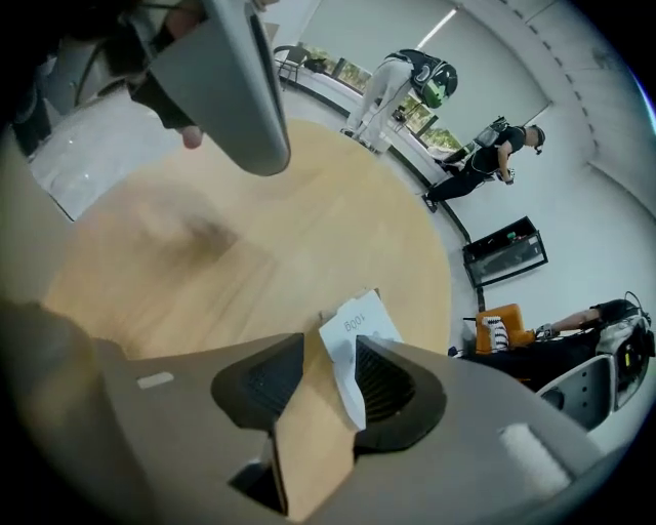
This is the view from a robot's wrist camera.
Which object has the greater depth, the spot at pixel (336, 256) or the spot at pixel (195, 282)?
The spot at pixel (336, 256) is farther.
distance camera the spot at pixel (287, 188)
Maybe 16.6 cm.
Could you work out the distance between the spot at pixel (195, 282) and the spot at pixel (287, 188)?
Just about 13.5 cm.
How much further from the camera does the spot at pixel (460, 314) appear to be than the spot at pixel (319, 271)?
100.1 cm behind.
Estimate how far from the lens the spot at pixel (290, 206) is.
15.8 cm, roughly.
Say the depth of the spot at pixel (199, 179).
About 11.8 cm.
